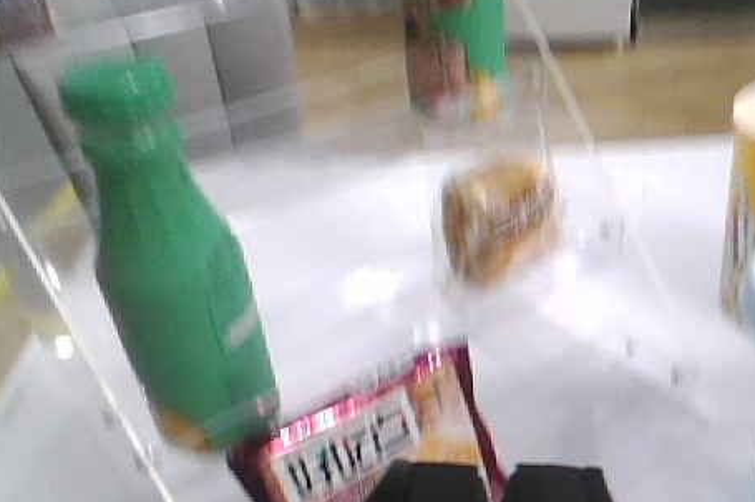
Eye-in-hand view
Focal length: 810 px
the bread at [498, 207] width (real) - 7.3 cm
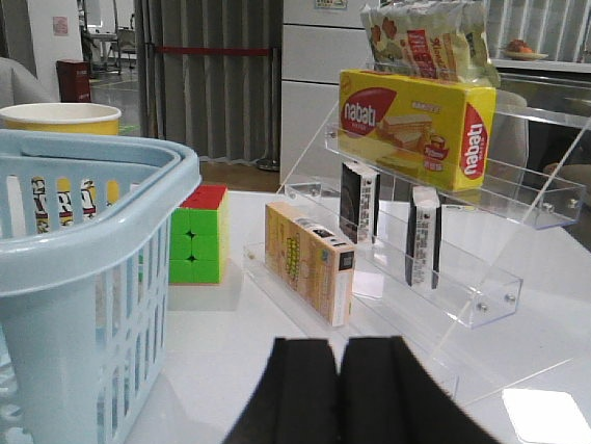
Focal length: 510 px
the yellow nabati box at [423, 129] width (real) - 9.2 cm
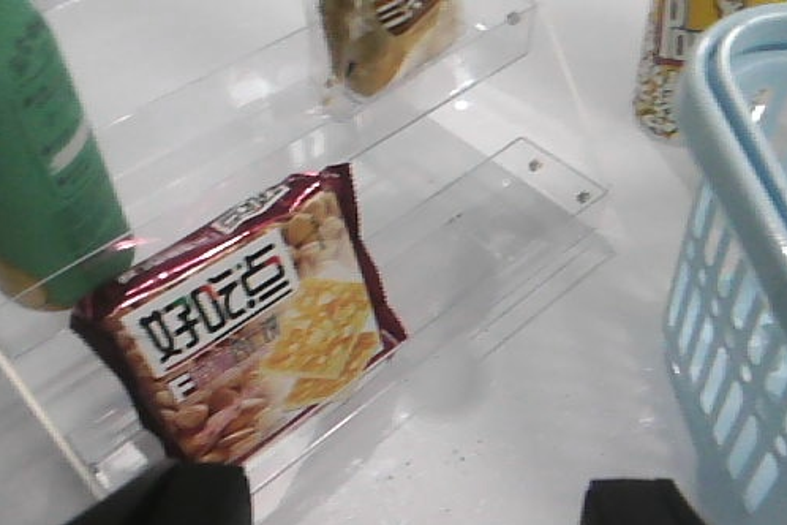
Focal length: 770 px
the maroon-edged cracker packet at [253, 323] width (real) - 13.6 cm
